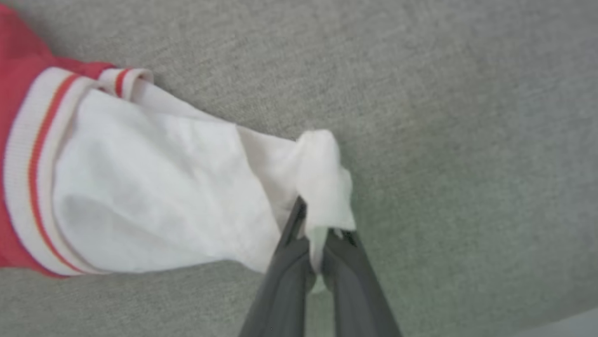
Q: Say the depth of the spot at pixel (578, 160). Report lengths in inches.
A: That's 4.2 in.
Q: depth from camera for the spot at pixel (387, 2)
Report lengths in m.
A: 0.115 m, roughly.
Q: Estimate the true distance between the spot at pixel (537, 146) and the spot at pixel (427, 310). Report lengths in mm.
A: I'd say 75 mm.
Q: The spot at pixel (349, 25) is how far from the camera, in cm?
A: 11.7 cm or so.
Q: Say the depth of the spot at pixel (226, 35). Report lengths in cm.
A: It's roughly 12.4 cm from the lens.
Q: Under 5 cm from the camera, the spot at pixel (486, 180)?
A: no
